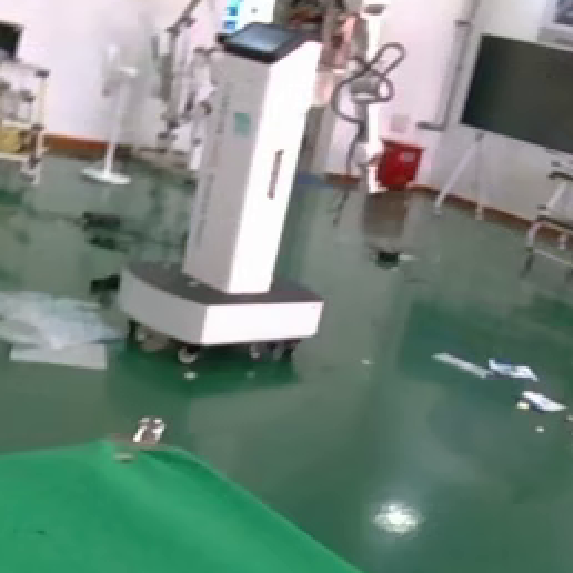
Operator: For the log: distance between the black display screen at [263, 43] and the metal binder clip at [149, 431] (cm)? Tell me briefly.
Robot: About 230.8cm, straight-line.
